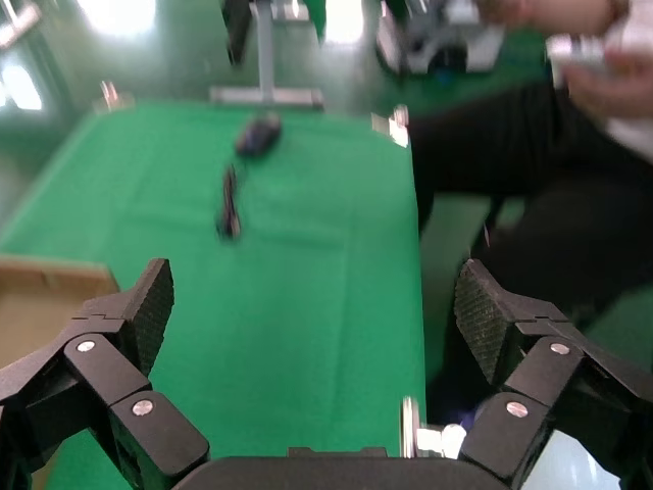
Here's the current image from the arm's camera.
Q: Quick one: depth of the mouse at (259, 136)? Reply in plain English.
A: In this image, the depth of the mouse at (259, 136) is roughly 28.5 inches.
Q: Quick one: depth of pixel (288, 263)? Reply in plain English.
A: In this image, the depth of pixel (288, 263) is roughly 23.3 inches.
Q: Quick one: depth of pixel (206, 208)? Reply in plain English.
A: In this image, the depth of pixel (206, 208) is roughly 25.1 inches.
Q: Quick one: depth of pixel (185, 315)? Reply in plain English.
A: In this image, the depth of pixel (185, 315) is roughly 20.6 inches.
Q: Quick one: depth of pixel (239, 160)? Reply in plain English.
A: In this image, the depth of pixel (239, 160) is roughly 28.0 inches.
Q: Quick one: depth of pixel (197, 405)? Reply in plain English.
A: In this image, the depth of pixel (197, 405) is roughly 18.1 inches.
